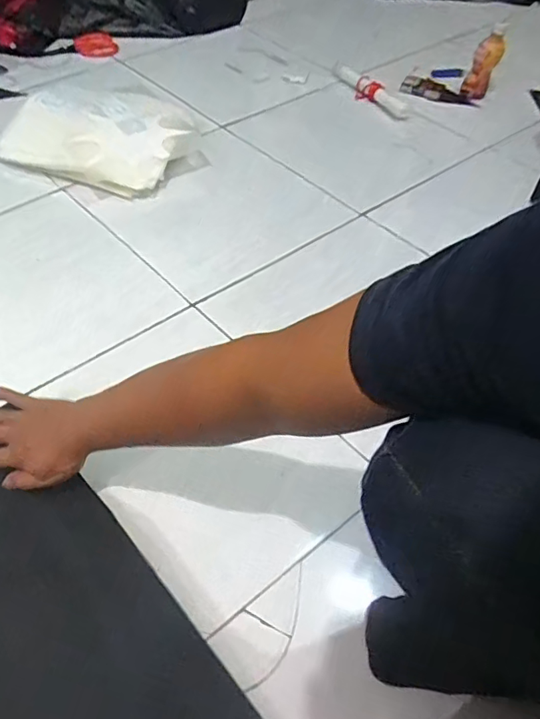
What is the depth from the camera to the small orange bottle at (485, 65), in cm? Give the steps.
Opposite edges: (499, 30), (468, 99)
True span across the line of sight ≈ 17.8 cm
Apparent span = √((499 - 468)² + (99 - 30)²) = 76 px
Focal length ≈ 520 px
Distance from the camera = focal length · true span / apparent span = 520 · 17.8 / 76 = 121.8 cm
